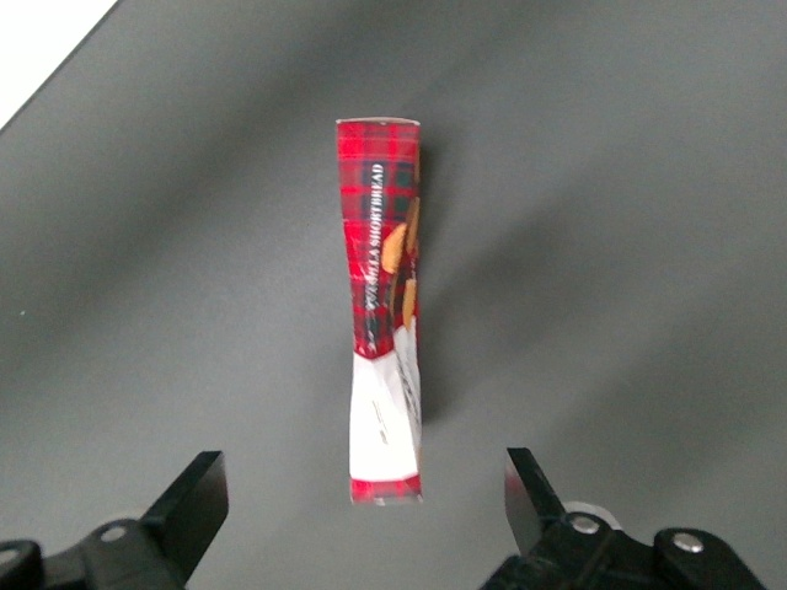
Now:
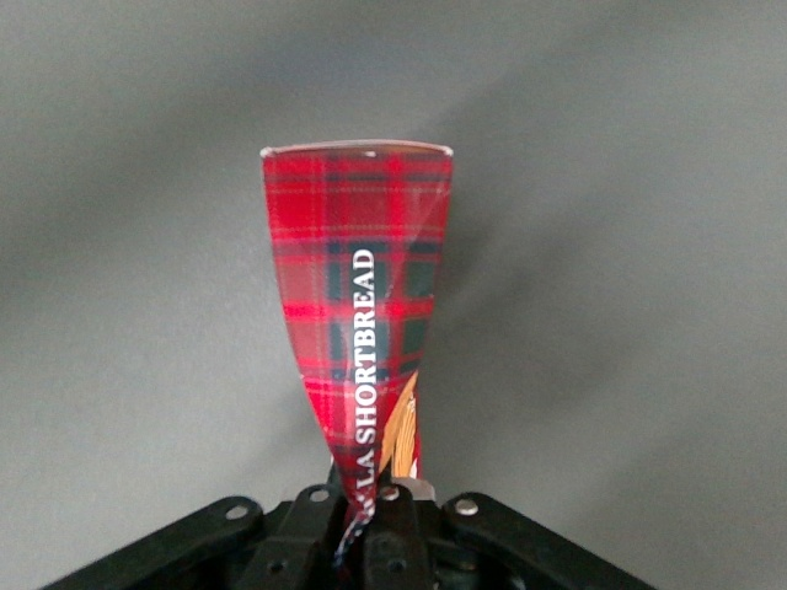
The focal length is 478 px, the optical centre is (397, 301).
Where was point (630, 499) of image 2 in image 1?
[570, 355]
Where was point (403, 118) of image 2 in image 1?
[378, 107]
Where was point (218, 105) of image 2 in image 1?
[256, 115]
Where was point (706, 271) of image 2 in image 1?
[602, 185]
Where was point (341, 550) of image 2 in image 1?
on the gripper
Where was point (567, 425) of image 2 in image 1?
[518, 306]
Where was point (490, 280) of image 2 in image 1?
[451, 210]
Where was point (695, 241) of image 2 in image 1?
[592, 166]
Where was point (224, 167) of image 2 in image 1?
[264, 156]
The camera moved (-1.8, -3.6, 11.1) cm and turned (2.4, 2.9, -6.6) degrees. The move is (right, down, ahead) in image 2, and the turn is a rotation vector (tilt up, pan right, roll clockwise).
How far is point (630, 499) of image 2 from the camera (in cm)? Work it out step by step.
Match in image 1: (570, 355)
Lens distortion: small
With the camera's turn undone = (570, 355) rotated by (-2.4, -2.9, 6.6) degrees = (536, 392)
Parallax in y = 392 − 499 = -107 px
Pixels from centre = 392 − 301 = 91 px
Depth = (focal length × move down − pixels from centre × move ahead) ÷ parallax = (478 × (-3.6) − 91 × 11.1) ÷ (-107) = (-1720.8 − 1010.1) ÷ (-107) = -2730.9 ÷ (-107) = 25.5 cm
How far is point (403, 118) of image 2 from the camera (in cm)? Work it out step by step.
Match in image 1: (378, 107)
Lens distortion: small
With the camera's turn undone = (378, 107) rotated by (-2.4, -2.9, 6.6) degrees = (375, 127)
Parallax in x = 375 − 403 = -28 px
Pixels from centre = 375 − 397 = -22 px
Depth = (focal length × move right − pixels from centre × move ahead) ÷ parallax = (478 × (-1.8) − (-22) × 11.1) ÷ (-28) = (-860.4 − (-244.2)) ÷ (-28) = -616.2 ÷ (-28) = 22.0 cm
